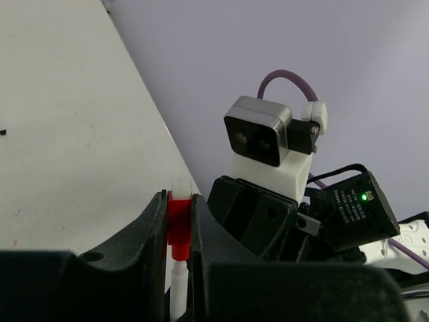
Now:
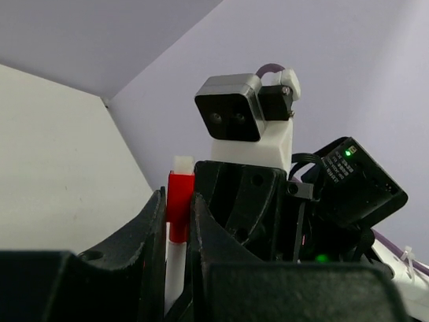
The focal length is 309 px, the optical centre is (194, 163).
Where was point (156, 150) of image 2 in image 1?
[163, 66]
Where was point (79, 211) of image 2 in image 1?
[92, 138]
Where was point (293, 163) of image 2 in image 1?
moved
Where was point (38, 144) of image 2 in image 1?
[44, 66]
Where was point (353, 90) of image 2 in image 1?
[385, 18]
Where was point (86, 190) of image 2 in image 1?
[97, 116]
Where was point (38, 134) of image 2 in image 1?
[41, 53]
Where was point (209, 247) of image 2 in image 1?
on the gripper
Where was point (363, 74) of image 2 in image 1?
out of view
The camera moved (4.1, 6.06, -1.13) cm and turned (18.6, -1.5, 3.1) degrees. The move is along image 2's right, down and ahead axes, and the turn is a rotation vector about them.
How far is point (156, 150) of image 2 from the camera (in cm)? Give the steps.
In image 1: (163, 66)
Lens distortion: small
With the camera's turn undone = (163, 66) rotated by (-18.6, 1.5, -3.1) degrees = (170, 171)
Disparity in y = 171 - 150 = 21 px
Pixels from centre = 171 - 163 = 8 px
Depth = (focal length * move down - pixels from centre * move ahead) / disparity = (309 * 6.06 - 8 * (-1.13)) / 21 = (1872.54 - (-9.04)) / 21 = 1881.58 / 21 = 89.6 cm
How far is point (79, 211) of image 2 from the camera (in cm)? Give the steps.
In image 1: (92, 138)
Lens distortion: small
With the camera's turn undone = (92, 138) rotated by (-18.6, 1.5, -3.1) degrees = (100, 245)
Disparity in y = 245 - 211 = 34 px
Pixels from centre = 245 - 163 = 82 px
Depth = (focal length * move down - pixels from centre * move ahead) / disparity = (309 * 6.06 - 82 * (-1.13)) / 34 = (1872.54 - (-92.66)) / 34 = 1965.2 / 34 = 57.8 cm
